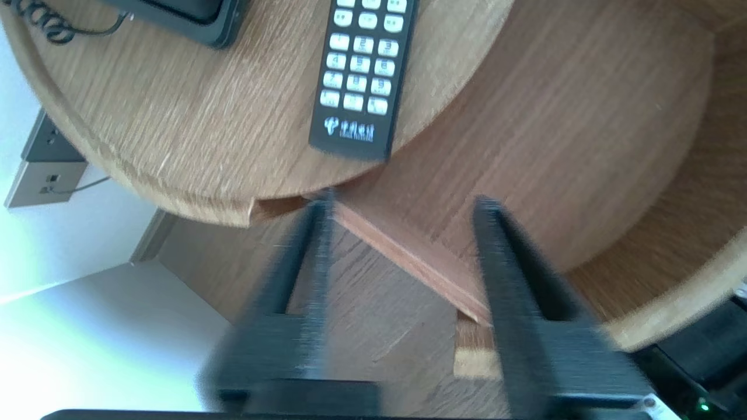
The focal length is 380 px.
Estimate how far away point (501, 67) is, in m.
0.307
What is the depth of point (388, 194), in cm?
34.3
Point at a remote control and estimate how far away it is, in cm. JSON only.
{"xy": [369, 25], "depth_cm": 22.3}
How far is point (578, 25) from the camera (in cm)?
28.9
